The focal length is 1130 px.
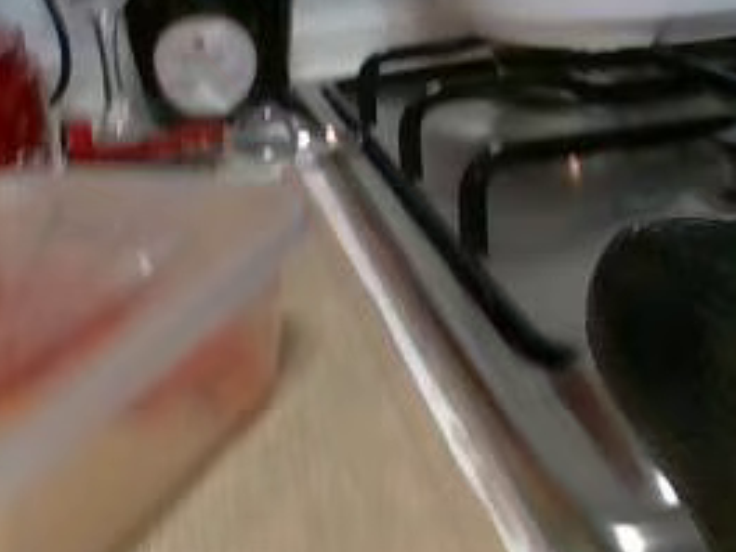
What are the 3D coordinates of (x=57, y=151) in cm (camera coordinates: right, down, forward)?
(-17.0, -6.8, 59.6)

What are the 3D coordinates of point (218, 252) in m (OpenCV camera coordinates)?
(-0.041, -0.007, 0.302)

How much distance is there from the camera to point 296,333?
36.9cm

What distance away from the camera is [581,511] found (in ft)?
0.866

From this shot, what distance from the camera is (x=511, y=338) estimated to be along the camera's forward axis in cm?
34.1

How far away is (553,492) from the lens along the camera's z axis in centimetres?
27.6

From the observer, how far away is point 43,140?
1.903ft

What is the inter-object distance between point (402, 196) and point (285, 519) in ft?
0.710

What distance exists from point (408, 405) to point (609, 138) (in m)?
0.136

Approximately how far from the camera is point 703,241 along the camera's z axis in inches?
3.79

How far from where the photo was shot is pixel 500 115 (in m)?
0.559

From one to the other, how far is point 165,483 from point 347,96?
1.253 feet

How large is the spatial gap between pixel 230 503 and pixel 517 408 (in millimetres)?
79

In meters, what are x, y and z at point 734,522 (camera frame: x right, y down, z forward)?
(0.026, 0.018, 0.092)

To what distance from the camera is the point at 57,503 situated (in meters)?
0.235

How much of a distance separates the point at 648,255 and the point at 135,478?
0.613 ft

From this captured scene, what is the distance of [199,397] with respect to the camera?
287mm
